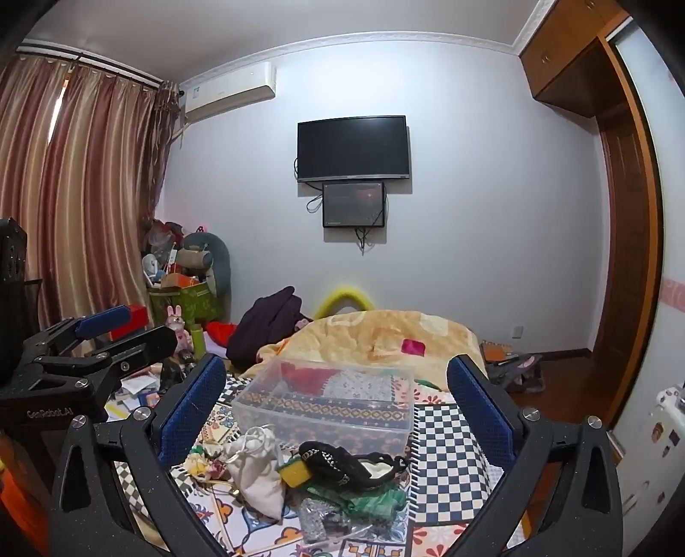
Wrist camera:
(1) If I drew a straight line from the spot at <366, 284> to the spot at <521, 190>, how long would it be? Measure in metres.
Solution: 1.30 meters
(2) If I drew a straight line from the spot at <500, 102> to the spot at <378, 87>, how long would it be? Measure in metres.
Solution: 0.90 meters
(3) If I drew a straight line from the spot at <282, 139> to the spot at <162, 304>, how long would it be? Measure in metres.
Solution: 1.45 meters
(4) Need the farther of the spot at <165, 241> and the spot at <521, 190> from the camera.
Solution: the spot at <165, 241>
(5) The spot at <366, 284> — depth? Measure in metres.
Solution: 1.76 meters
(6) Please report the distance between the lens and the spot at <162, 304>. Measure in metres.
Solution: 1.58 meters
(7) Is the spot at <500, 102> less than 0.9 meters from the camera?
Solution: no
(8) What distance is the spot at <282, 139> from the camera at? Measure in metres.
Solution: 1.68 meters
